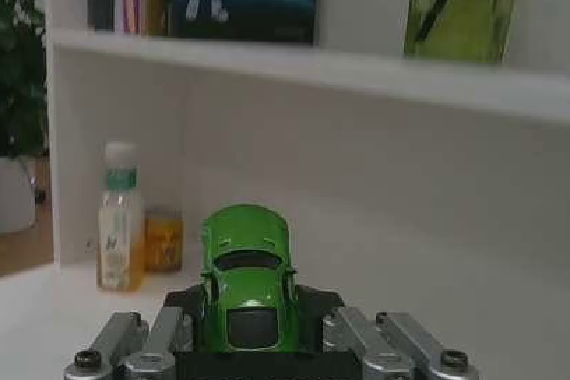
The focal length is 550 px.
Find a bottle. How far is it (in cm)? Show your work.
Pixel: (118, 236)
Endpoints: (121, 141), (121, 291)
Size in the image = 291 - 141 = 150 px
Actual size ≈ 20.5 cm
Depth = focal length · actual size / size in the image = 550 · 20.5 / 150 = 75.2 cm
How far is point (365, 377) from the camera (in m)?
0.129
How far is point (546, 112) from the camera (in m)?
0.320
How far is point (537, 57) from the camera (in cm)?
53.0
